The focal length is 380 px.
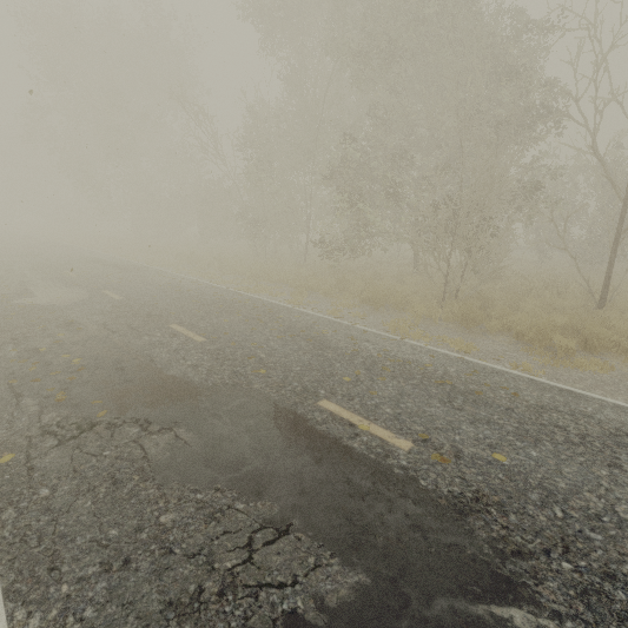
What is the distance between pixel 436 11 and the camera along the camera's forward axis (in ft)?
41.0

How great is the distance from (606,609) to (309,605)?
2.09 m

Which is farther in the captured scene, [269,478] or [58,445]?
[58,445]

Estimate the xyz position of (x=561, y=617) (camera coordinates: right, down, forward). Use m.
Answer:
(1.71, 2.08, 2.66)

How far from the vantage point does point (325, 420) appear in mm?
5062

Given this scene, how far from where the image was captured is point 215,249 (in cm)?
2715

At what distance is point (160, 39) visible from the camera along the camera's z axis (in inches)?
1194

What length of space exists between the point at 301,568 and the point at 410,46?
55.7 feet

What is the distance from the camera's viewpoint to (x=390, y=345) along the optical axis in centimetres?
809

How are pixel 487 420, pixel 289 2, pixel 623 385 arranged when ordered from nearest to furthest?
pixel 487 420 → pixel 623 385 → pixel 289 2

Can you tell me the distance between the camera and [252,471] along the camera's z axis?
4120 millimetres

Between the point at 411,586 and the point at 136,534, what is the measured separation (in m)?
2.31

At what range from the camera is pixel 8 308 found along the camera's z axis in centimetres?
1044

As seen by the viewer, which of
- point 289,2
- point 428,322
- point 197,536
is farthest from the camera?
point 289,2

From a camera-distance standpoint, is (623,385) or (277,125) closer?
(623,385)

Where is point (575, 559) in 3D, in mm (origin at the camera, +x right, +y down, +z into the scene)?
(2112, 1961, 3081)

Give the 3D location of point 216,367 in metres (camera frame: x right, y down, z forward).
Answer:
(-1.68, 0.89, 6.70)

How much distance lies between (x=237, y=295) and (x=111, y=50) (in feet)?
98.0

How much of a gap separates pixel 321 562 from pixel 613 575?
2.25 meters

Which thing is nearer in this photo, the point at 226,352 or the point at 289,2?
the point at 226,352

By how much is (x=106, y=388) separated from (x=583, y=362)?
880cm

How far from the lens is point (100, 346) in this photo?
7625mm
